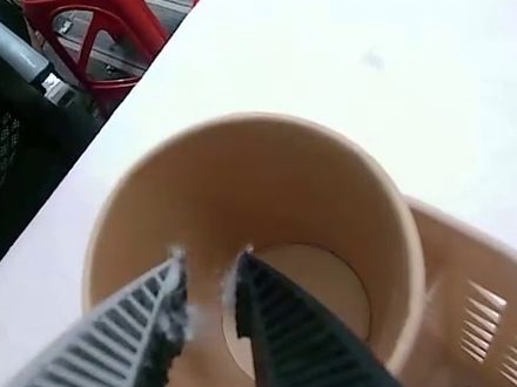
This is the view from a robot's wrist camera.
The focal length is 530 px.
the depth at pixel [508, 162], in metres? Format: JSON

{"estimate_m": 0.260}

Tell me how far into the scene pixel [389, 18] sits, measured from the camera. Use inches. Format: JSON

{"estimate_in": 11.3}

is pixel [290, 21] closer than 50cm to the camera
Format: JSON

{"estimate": true}

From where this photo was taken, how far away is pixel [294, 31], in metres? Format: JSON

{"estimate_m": 0.295}

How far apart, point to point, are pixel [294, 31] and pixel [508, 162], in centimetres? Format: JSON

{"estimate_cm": 12.6}

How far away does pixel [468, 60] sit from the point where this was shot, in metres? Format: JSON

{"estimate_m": 0.274}

